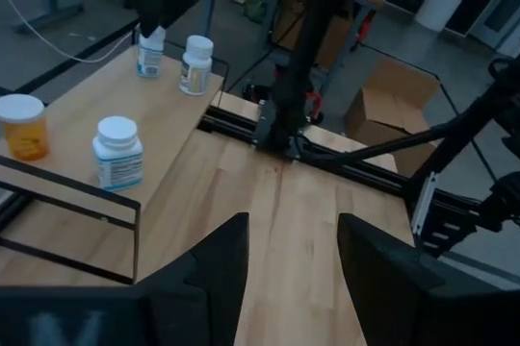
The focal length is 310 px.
The TCP, moving up or down in the tool frame to center on the orange medicine bottle seen at (18, 109), needs to go 1 cm up.
The printed label seen at (120, 169) lies to the gripper's left.
Looking through the camera, the white bottle seen at (117, 144) is about 33 cm away.
